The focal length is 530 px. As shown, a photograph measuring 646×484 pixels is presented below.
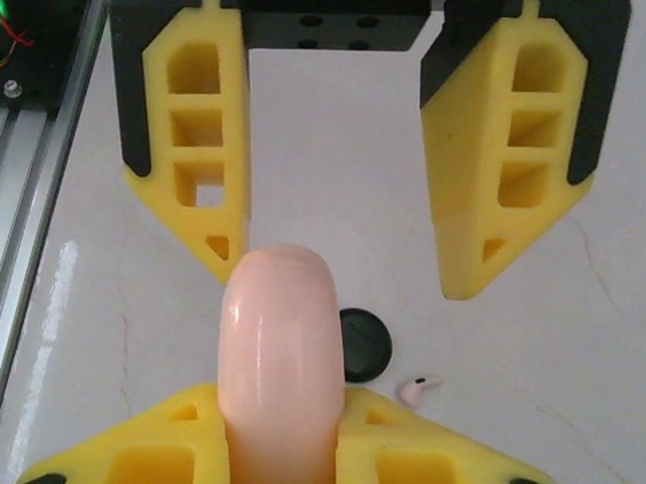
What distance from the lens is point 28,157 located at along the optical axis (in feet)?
1.237

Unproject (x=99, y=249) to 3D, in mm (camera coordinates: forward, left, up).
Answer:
(357, 157, -5)

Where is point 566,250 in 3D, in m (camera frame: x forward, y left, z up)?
(0.427, -0.190, -0.007)

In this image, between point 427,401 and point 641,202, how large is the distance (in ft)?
0.871

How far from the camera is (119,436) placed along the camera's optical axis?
7.1 cm

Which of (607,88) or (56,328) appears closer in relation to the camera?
(607,88)

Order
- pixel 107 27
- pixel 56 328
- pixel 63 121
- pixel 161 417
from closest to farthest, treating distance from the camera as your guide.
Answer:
pixel 161 417 → pixel 56 328 → pixel 63 121 → pixel 107 27

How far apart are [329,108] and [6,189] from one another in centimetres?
26.2

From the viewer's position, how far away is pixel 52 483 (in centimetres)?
6.0

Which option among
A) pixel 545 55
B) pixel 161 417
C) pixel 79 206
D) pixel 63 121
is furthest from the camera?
pixel 63 121

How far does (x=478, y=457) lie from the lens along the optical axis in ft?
0.228

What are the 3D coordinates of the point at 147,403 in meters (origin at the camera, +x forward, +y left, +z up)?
(0.321, 0.109, -0.100)

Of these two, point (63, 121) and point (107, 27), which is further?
point (107, 27)

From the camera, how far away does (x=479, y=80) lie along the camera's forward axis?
4.52 inches

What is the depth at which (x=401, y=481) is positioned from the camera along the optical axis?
73 millimetres

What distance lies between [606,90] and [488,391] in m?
0.291

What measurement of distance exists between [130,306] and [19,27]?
0.255 m

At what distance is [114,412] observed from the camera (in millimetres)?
314

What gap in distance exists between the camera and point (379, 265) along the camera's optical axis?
1.284ft

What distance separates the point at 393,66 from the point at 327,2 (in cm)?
36.6

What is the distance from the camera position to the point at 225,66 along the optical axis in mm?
104

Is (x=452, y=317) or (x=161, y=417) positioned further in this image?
(x=452, y=317)

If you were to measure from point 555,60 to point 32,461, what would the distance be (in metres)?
0.330
